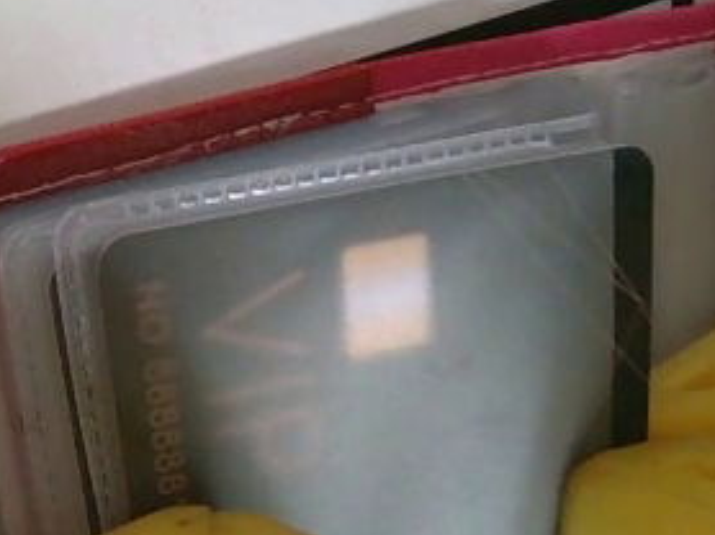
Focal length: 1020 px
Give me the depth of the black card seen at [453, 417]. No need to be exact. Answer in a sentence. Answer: The z-distance from the camera to the black card seen at [453, 417] is 4 in.
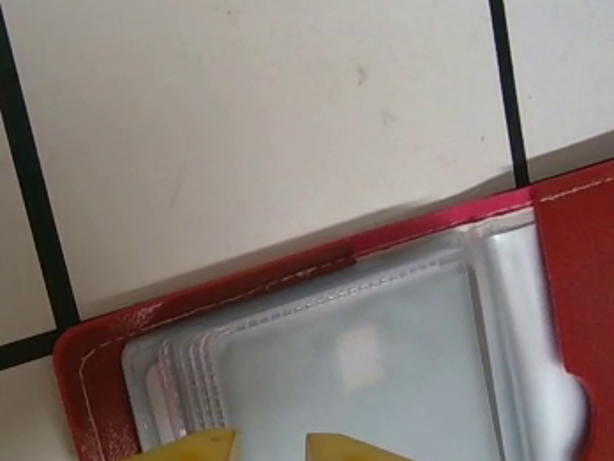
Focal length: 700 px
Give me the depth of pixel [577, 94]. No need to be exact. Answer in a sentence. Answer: The z-distance from the camera to pixel [577, 94] is 6 in.
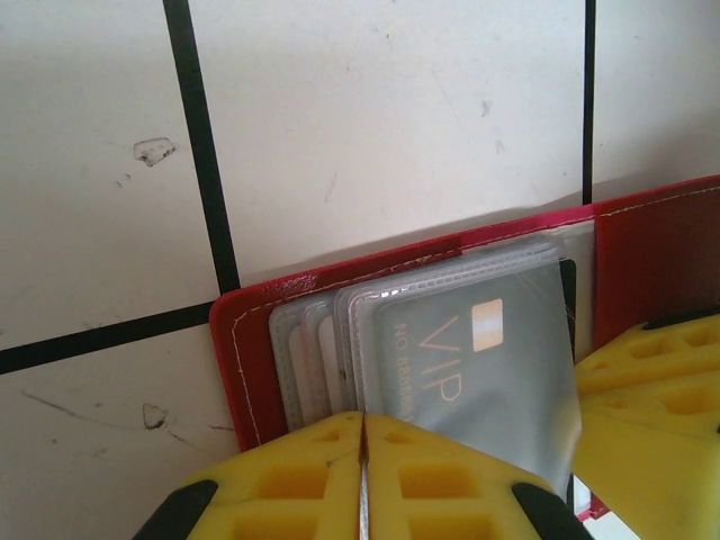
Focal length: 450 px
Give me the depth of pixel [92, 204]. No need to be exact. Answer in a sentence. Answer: The z-distance from the camera to pixel [92, 204] is 3 in.
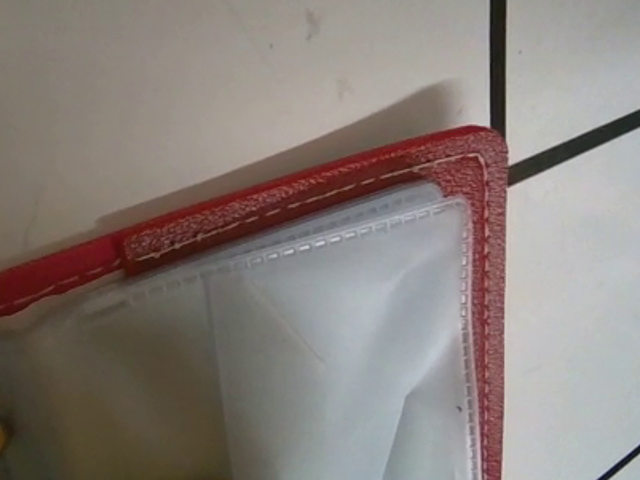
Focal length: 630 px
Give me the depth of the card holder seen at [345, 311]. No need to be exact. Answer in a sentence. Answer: The z-distance from the camera to the card holder seen at [345, 311] is 4 in.
